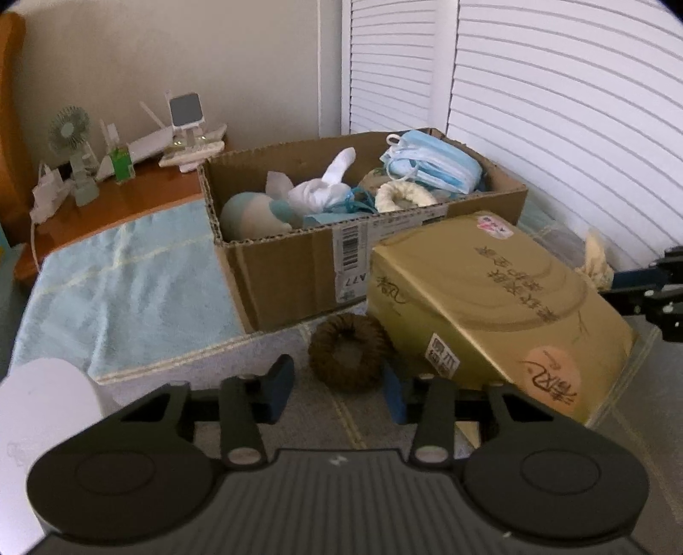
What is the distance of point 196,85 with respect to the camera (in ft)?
2.08

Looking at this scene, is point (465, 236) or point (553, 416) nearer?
point (553, 416)

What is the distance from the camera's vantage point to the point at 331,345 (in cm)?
17.0

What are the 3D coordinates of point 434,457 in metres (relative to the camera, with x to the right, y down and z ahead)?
(0.020, 0.036, 0.059)

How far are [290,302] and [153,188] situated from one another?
1.565 ft

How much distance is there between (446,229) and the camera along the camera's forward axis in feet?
0.55

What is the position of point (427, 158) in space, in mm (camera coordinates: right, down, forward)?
(69, -98, 223)

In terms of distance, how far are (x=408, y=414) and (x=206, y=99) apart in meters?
0.86

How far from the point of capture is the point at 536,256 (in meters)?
0.15

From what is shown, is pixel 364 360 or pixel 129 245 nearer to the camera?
pixel 364 360

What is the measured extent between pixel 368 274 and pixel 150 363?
5.89 inches

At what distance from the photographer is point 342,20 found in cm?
62.8

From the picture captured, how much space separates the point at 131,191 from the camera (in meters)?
0.49

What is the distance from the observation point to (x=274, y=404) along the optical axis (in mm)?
97

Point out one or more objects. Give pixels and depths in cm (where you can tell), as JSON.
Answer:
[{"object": "brown scrunchie", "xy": [348, 359], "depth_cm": 17.0}, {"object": "white round lid", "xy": [38, 410]}, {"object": "phone stand", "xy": [185, 111], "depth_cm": 50.3}, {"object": "cream scrunchie", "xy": [403, 194], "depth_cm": 22.0}, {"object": "cardboard box", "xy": [290, 273], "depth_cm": 16.6}, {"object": "white sock", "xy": [324, 188], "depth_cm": 22.6}]

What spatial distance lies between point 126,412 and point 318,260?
0.12 m

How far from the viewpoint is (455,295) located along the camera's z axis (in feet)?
0.43

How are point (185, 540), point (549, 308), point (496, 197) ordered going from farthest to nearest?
point (496, 197)
point (549, 308)
point (185, 540)
